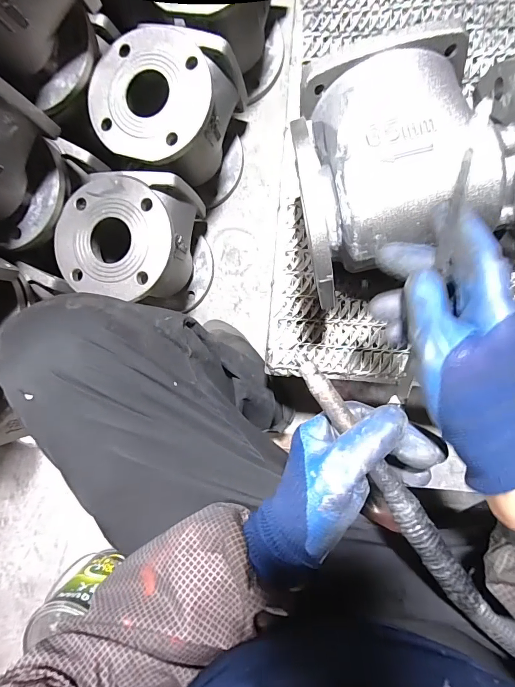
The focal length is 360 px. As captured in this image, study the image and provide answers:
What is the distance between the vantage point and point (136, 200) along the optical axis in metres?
0.51

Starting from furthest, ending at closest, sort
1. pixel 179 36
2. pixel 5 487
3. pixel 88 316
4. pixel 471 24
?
pixel 5 487 → pixel 179 36 → pixel 471 24 → pixel 88 316

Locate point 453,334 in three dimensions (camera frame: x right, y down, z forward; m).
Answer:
(0.119, -0.005, 0.214)

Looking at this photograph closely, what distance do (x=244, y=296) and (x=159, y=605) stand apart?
0.52 metres

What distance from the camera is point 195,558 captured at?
24.6cm

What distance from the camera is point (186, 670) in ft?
0.78

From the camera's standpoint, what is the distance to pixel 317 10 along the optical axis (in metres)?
0.45

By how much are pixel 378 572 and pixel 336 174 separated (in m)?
0.34

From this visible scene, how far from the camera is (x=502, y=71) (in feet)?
0.98

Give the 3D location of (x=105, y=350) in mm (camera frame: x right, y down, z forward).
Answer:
(-118, 6, 280)

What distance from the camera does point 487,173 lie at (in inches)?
11.40

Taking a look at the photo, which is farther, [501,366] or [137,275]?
[137,275]

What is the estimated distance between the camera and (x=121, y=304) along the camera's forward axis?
304mm

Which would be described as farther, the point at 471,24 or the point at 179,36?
the point at 179,36

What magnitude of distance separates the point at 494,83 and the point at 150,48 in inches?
17.15

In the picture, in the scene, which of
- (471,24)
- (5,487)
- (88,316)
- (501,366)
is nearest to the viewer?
(501,366)

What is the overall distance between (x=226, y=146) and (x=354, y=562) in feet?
2.17

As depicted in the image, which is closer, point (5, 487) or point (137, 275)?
point (137, 275)

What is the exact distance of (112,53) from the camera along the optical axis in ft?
1.66

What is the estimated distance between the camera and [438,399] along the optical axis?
0.22m

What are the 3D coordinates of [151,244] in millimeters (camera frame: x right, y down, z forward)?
(-148, -137, 504)

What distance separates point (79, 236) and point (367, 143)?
41.4 cm

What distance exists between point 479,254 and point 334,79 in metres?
0.21
